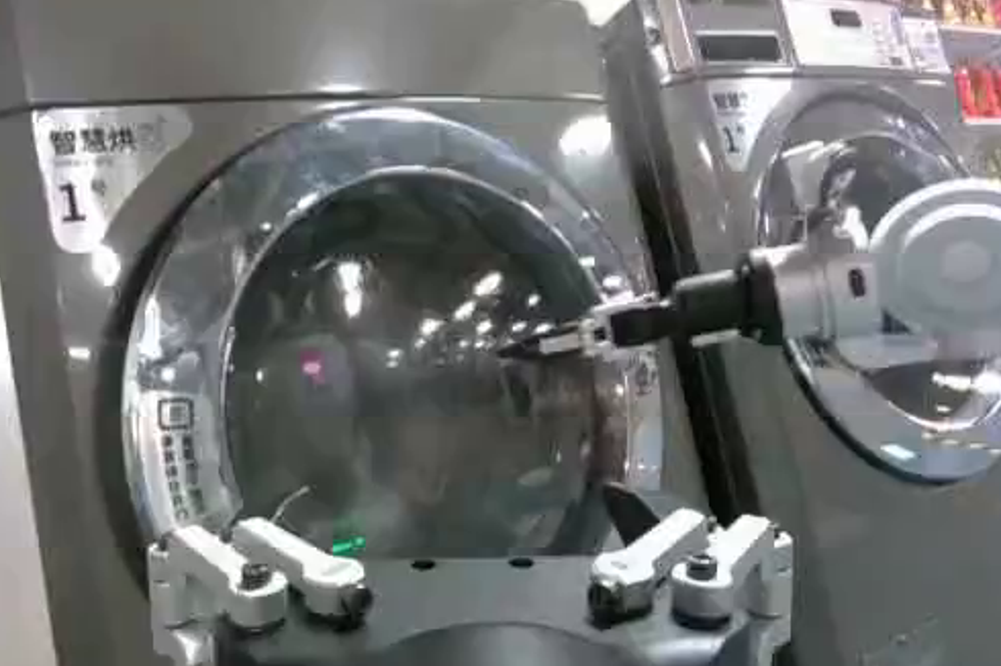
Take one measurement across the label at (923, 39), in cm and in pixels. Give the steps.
Physical size ≈ 9.2 cm
Opposite edges: (918, 19), (933, 73)
Size in pixels = √((933 - 918)² + (73 - 19)²) = 56 px
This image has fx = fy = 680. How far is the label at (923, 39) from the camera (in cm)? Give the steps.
Distance = focal length · physical size / size in pixels = 680 · 9.2 / 56 = 111.7 cm
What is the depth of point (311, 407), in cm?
60.6
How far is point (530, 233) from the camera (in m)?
0.654
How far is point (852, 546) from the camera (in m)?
0.781
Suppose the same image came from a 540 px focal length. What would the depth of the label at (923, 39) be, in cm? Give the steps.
Distance = focal length · physical size / size in pixels = 540 · 9.2 / 56 = 88.7 cm
